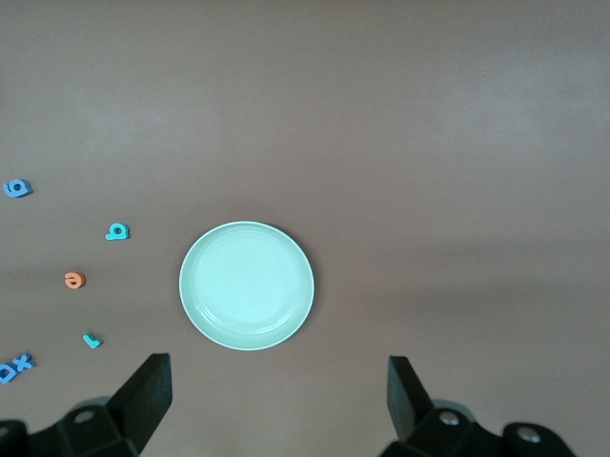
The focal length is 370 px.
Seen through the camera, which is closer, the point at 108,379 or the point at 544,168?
the point at 544,168

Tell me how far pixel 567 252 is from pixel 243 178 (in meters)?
0.502

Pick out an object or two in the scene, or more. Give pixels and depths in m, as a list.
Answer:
- green plate (246,285): 0.564 m

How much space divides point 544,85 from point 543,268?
0.270 metres

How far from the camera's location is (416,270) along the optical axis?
1.843 feet

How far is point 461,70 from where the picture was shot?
51.4cm

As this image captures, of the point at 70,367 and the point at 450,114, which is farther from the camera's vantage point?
the point at 70,367

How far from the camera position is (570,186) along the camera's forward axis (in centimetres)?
53.9

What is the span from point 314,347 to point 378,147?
1.061ft

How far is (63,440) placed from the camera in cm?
9.7

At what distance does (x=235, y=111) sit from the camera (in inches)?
20.73

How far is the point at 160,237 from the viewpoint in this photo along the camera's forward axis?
558 mm

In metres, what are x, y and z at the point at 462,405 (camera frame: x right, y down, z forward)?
(0.254, 0.286, 0.597)

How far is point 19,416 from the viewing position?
610 mm

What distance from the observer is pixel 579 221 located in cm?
54.7

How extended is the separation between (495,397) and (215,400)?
456 mm

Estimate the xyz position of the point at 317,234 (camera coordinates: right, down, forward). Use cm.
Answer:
(1.6, 0.7, 55.5)

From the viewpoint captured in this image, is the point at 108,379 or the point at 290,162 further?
the point at 108,379
